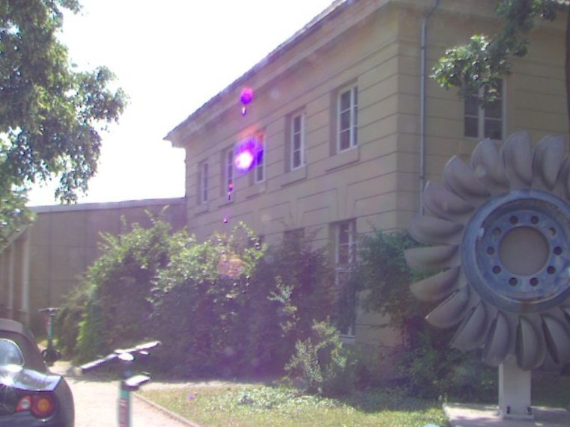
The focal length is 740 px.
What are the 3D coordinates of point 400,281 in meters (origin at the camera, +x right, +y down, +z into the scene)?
(1.79, 1.04, 11.79)

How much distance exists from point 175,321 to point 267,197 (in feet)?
27.9

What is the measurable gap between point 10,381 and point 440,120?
503 inches

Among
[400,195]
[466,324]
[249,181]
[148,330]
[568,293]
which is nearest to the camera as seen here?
[568,293]

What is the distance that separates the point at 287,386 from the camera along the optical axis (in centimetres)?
1202

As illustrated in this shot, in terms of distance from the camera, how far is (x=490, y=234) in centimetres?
832

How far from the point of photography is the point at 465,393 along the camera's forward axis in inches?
437

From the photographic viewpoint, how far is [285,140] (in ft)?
68.9

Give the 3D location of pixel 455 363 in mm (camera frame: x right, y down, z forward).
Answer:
(2530, 2177, 11225)

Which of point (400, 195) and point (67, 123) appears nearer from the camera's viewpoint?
point (67, 123)

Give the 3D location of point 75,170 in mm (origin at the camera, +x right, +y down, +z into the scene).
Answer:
(-3094, -605, 10642)

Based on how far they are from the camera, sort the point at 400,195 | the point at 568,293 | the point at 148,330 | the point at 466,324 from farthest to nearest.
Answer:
the point at 400,195, the point at 148,330, the point at 466,324, the point at 568,293

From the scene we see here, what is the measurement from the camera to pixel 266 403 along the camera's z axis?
991 centimetres

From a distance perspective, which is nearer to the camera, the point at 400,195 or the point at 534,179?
the point at 534,179

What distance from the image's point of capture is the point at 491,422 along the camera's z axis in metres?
8.16

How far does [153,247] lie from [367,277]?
512cm

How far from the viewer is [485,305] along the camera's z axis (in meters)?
8.23

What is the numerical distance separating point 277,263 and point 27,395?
10481 mm

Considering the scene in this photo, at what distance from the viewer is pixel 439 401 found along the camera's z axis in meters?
10.6

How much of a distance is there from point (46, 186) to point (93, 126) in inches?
41.9

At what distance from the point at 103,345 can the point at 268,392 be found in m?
4.41

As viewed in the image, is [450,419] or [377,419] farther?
[377,419]

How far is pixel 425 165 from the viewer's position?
1605 cm
